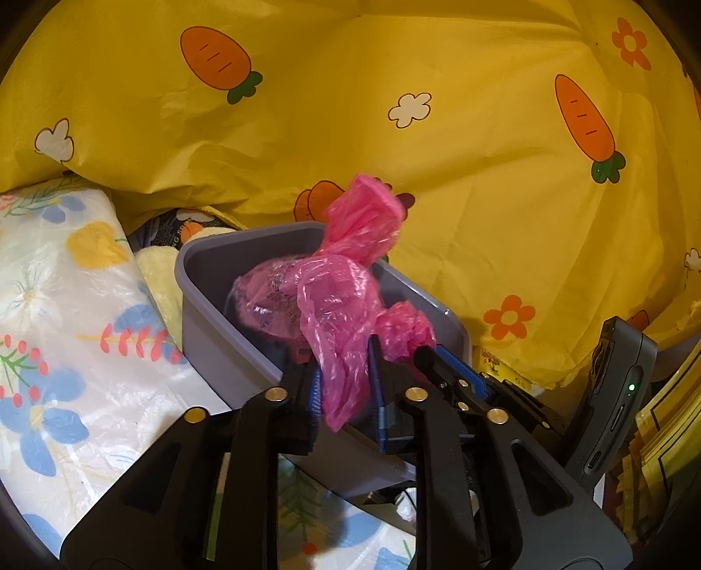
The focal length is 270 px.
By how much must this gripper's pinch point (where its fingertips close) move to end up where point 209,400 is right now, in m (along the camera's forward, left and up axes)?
(0.033, 0.102, -0.055)

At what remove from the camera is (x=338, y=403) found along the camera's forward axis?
0.098 meters

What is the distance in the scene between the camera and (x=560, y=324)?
31.5cm

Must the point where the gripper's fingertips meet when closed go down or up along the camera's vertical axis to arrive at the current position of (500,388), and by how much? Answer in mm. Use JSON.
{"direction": "down", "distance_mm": 46}

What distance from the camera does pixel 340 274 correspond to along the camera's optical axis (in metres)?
0.116

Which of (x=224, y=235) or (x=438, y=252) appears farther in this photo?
(x=438, y=252)

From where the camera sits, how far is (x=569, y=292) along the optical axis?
11.80 inches

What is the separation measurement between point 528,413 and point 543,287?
0.272 metres

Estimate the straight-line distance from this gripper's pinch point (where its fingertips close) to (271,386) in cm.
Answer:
4.6

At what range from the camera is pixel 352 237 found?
5.05 inches

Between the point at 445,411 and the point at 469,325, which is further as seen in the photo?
the point at 469,325

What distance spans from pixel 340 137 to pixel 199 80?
244mm

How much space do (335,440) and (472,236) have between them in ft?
1.124

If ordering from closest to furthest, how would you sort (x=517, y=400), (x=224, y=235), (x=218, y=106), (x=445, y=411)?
(x=445, y=411)
(x=517, y=400)
(x=224, y=235)
(x=218, y=106)

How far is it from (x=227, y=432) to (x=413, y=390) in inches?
2.25

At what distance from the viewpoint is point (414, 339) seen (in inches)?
5.31

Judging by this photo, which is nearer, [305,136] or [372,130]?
[372,130]

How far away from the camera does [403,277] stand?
32.4cm

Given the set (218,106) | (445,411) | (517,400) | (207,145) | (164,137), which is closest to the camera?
(445,411)

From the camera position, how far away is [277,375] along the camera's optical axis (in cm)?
12.2

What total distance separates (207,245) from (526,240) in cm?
39.3

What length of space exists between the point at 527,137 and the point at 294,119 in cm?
37.2

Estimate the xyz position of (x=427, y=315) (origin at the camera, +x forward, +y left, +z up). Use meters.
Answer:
(0.317, -0.099, -0.044)

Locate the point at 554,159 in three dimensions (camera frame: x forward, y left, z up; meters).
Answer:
(0.259, -0.289, 0.166)

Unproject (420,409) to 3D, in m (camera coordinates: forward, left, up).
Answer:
(0.065, -0.020, -0.036)

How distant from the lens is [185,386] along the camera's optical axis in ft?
0.529

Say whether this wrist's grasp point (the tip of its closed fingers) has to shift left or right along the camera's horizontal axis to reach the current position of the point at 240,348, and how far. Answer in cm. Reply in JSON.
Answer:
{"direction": "left", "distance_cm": 5.4}
